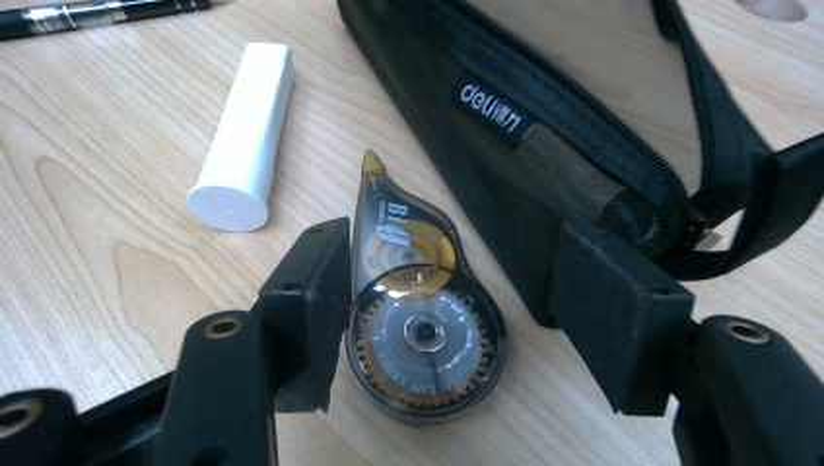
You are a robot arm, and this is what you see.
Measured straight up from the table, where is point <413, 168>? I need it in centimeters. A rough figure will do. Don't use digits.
Zero centimetres
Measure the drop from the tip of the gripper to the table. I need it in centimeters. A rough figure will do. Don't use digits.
Four centimetres
